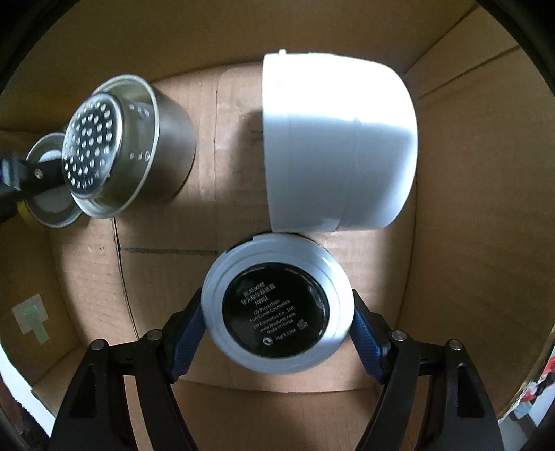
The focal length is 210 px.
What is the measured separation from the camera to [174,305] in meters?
0.13

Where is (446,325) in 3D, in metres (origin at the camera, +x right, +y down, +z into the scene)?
(0.085, 0.045, 0.074)

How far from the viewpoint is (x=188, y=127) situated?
0.10 meters

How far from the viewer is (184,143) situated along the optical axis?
3.78 inches

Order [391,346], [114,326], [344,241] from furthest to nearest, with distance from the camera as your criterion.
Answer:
[114,326] > [344,241] > [391,346]

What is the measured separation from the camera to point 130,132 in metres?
0.06

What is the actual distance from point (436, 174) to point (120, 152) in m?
0.14

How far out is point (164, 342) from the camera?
66mm

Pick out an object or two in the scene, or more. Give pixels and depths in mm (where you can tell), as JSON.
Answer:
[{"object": "round white compact", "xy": [278, 305], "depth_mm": 89}, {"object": "box", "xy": [468, 243]}, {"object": "steel cup", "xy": [139, 145], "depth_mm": 64}, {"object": "white jar", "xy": [336, 142]}]

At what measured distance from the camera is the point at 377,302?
0.12m

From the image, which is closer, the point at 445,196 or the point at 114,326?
the point at 445,196

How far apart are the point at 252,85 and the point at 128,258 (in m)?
0.14

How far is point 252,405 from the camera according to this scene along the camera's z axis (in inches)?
5.12

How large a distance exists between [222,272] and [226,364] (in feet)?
0.33

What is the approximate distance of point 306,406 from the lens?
0.13 metres

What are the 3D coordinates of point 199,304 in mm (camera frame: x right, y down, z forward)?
(-37, 33, 95)

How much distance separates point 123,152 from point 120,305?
13.6 centimetres
